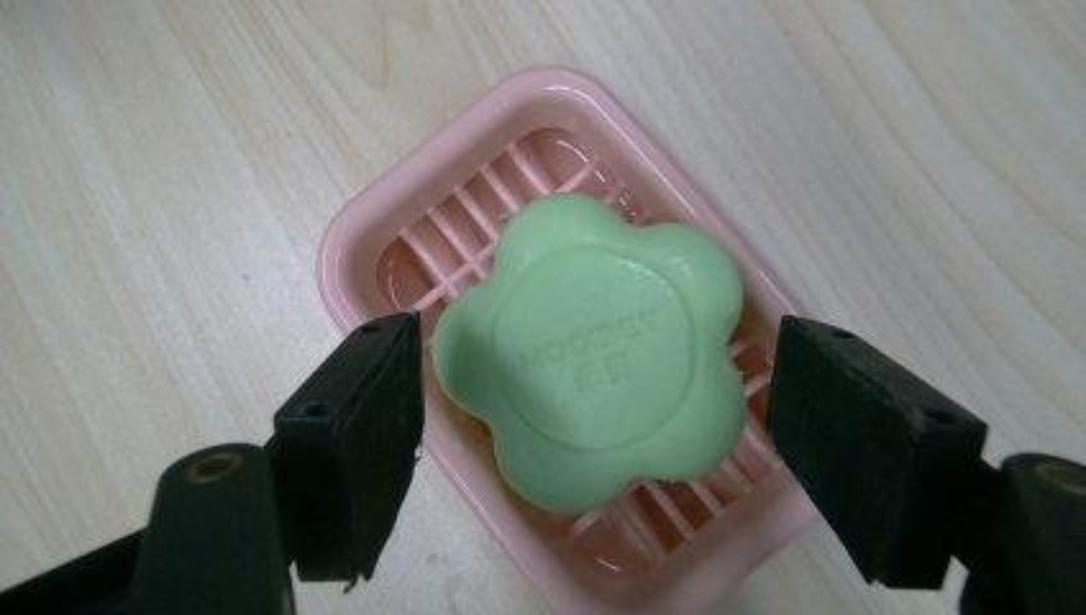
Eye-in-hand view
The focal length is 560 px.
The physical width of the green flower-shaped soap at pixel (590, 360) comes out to 58 mm.
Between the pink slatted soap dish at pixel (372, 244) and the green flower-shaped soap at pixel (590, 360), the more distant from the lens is the pink slatted soap dish.
